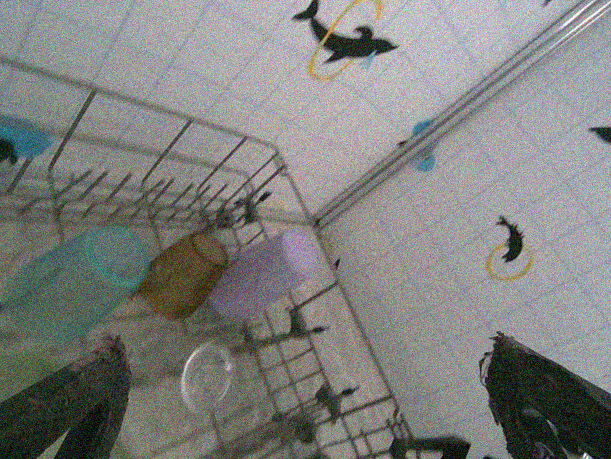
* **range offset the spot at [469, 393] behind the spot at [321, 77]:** 0.167 m
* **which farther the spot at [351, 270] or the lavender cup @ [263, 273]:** the spot at [351, 270]
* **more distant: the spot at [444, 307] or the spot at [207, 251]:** the spot at [444, 307]
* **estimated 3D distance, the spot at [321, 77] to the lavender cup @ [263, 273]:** 0.293 m
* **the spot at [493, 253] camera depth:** 0.694 m
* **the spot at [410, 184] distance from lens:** 0.802 m
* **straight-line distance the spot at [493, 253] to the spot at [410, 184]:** 0.219 m
